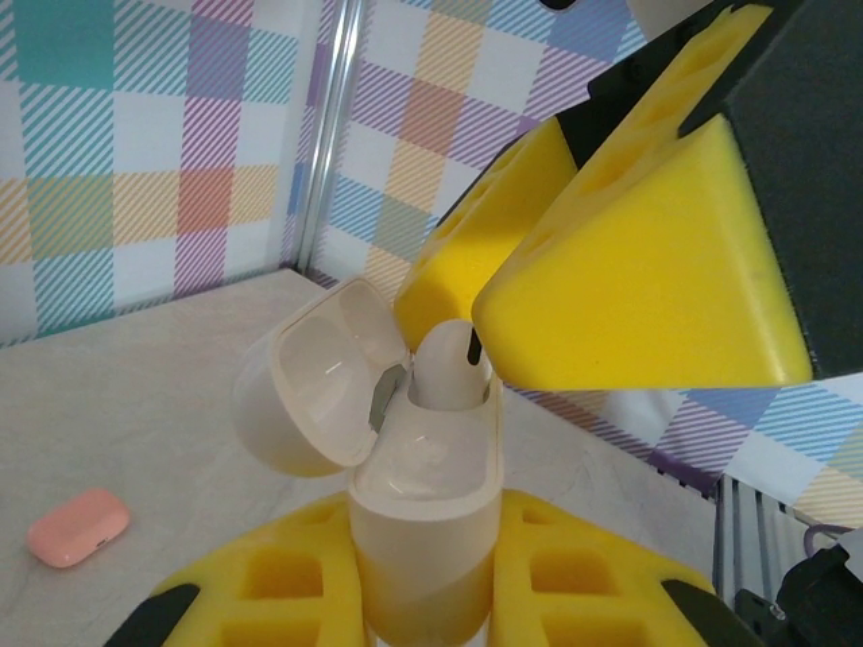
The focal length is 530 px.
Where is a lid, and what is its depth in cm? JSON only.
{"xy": [306, 380], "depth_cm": 7.5}
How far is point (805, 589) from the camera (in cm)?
38.0
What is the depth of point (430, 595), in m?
0.065
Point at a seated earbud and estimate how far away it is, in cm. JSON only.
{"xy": [451, 363], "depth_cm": 9.4}
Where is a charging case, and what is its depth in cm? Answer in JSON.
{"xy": [321, 403], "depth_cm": 7.4}
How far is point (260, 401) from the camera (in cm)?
6.5
